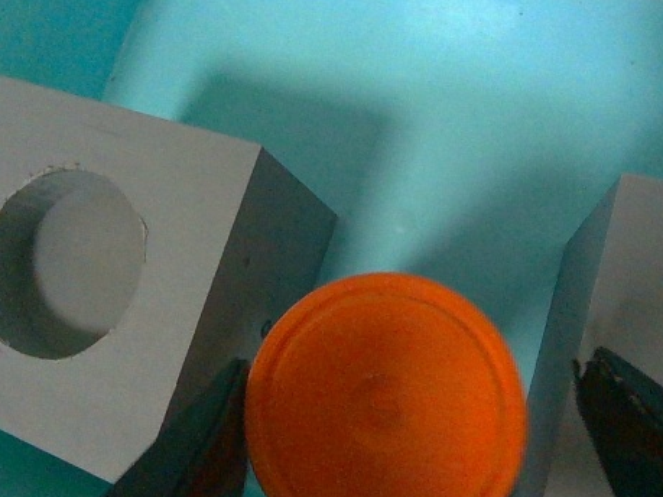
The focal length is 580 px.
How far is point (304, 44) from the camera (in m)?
0.250
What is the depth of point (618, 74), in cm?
21.6
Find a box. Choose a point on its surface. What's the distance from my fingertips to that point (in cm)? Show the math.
Where the fingertips would meet: pixel (391, 365), depth ≈ 10.0 cm
Box: pixel (116, 252), depth ≈ 16.2 cm
Ahead = object depth − fingertip depth = 16.2 − 10.0 = 6.2 cm
Right of the fingertips ≈ -7.3 cm
Down from the fingertips ≈ -1.8 cm
Distance = √(ahead² + right² + down²) = √(6.2² + (-7.3)² + (-1.8)²) = 9.7 cm
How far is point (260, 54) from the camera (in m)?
0.254
